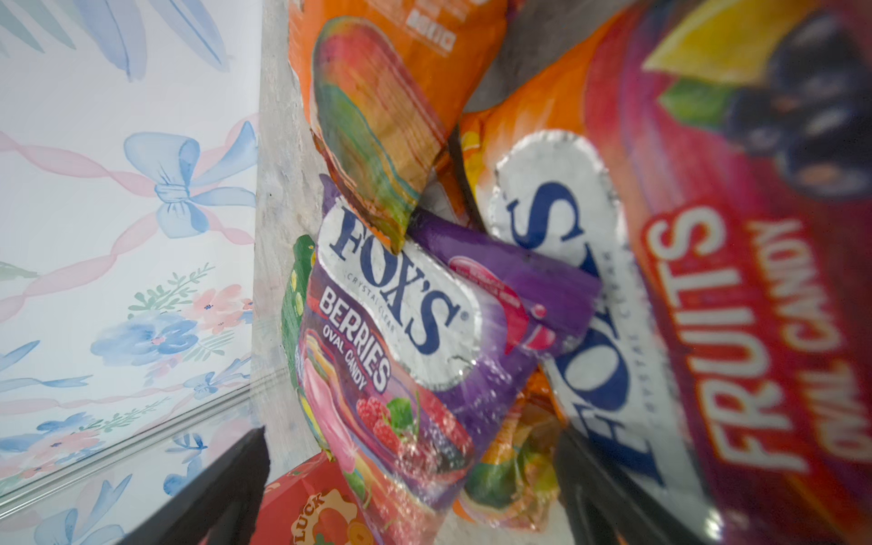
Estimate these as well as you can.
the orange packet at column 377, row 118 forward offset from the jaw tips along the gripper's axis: 46 mm
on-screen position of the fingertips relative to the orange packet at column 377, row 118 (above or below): below
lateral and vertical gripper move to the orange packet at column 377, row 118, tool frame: 10 mm left, then 85 mm up
